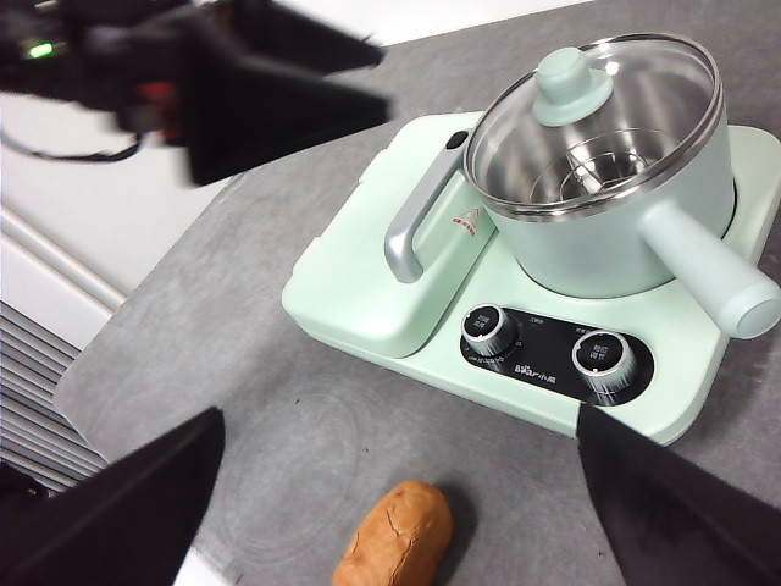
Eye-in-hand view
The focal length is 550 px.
(1) For the potato at (x=399, y=542), what's the left/right correction for the gripper? A rough figure will do.
Solution: left by 1 millimeter
(2) For the lid at (x=611, y=115), what's the left/right correction for the gripper? A rough figure will do.
Solution: right by 137 millimeters
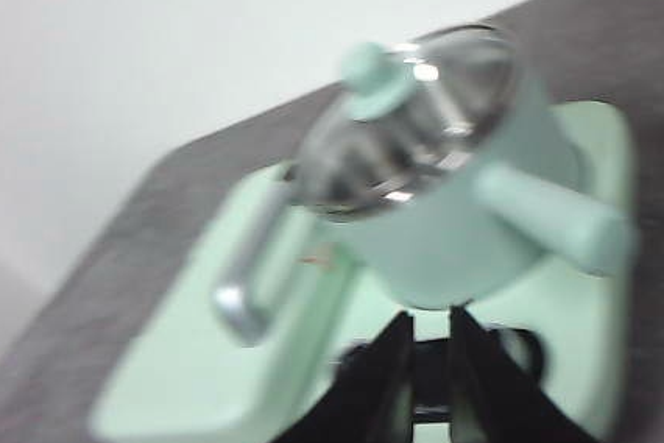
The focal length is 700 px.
(3) For the lid at (x=421, y=103), what's the left/right correction for the gripper? A rough figure will do.
Solution: left by 4 millimeters
